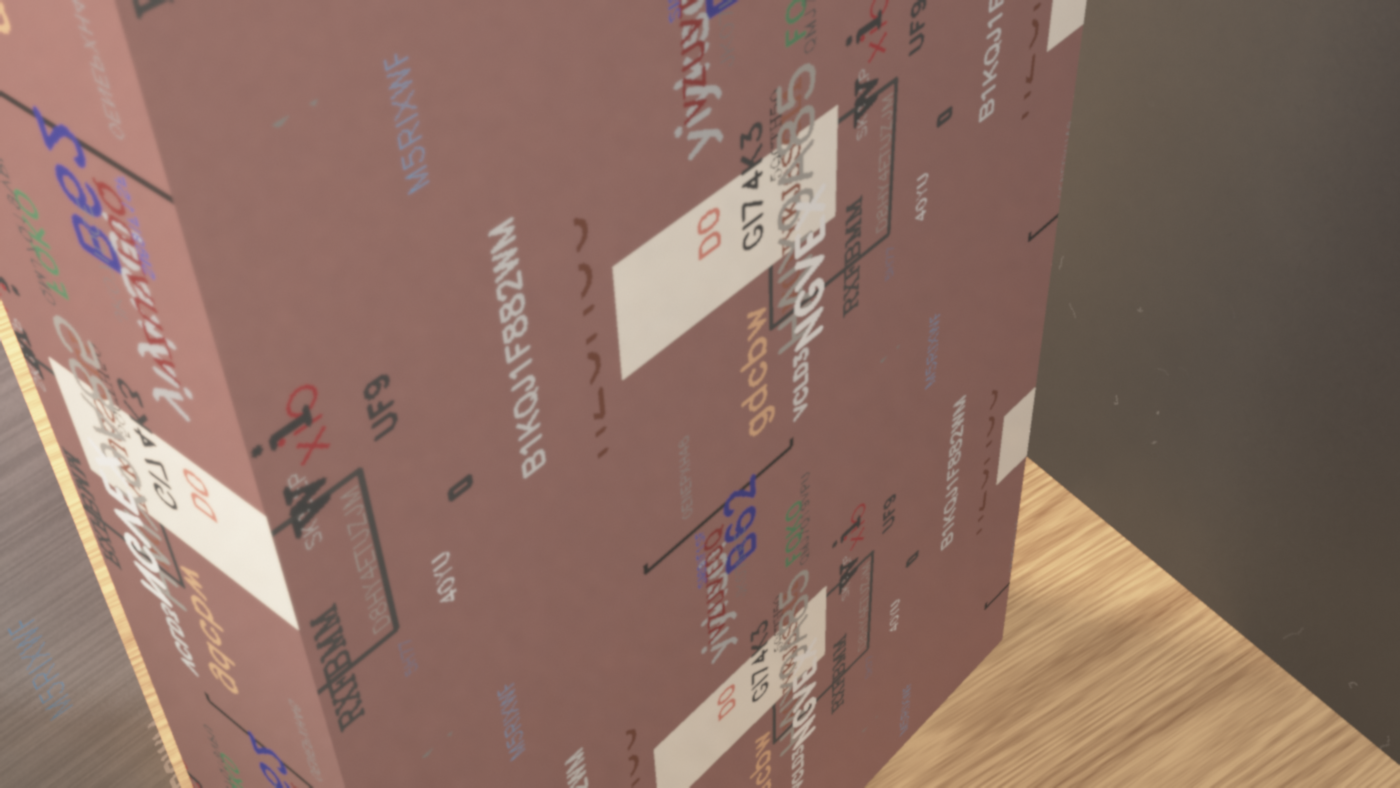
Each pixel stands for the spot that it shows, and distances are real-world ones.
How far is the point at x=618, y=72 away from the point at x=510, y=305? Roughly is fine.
3 centimetres
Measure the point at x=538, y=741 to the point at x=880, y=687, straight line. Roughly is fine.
13 centimetres
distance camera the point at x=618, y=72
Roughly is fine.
23 centimetres
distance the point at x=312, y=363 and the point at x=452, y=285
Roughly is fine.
2 centimetres
